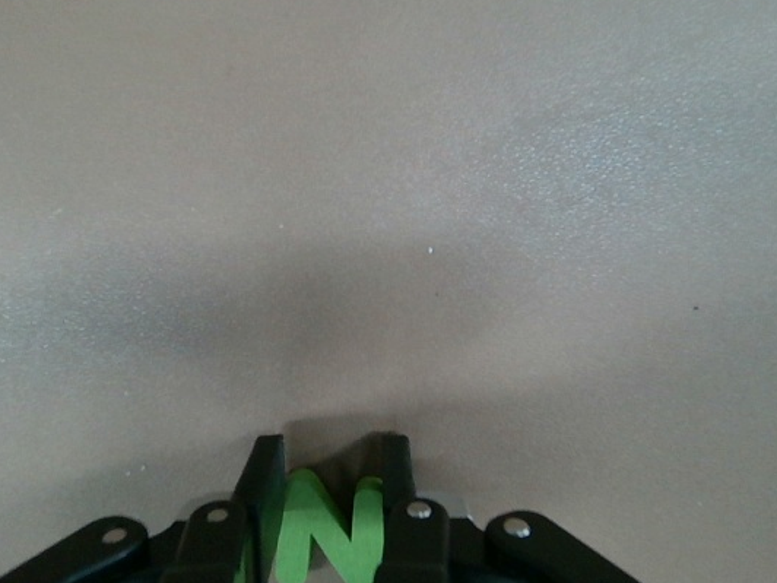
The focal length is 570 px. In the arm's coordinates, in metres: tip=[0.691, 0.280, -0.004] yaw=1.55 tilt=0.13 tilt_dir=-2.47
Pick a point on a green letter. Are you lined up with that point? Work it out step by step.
Green letter: at (311, 515)
Spot straight below the gripper: (331, 466)
Offset right in the image ≈ -0.004 m
Offset up in the image ≈ -0.009 m
Image right, in the arm's axes = (cos(yaw), sin(yaw)) = (cos(1.55), sin(1.55)) = (0.021, 1.000)
Image up, in the arm's axes = (-sin(yaw), cos(yaw)) = (-1.000, 0.021)
Move = offset right × image right + offset up × image up = -0.004 × (0.021, 1.000) + (-0.009) × (-1.000, 0.021) = (0.009, -0.004) m
New position = tip + move = (0.691, 0.280) + (0.009, -0.004) = (0.700, 0.276) m
Distance to move = √(0.009² + (-0.004)²) = 0.010 m
Lined up (within 0.02 m)? 0.010 < 0.02, so yes
